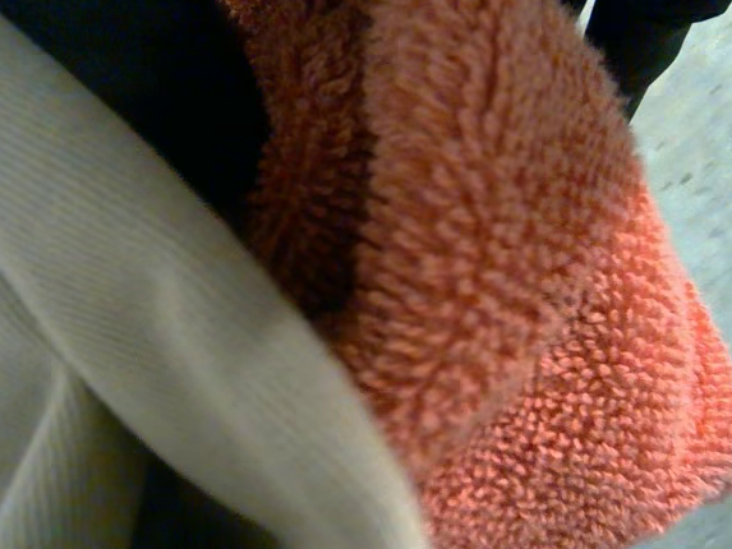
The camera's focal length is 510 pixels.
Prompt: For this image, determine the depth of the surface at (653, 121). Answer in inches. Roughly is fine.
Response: 20 inches

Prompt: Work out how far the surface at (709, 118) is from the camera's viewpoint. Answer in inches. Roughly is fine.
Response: 20 inches

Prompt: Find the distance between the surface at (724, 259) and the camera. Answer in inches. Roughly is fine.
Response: 20 inches

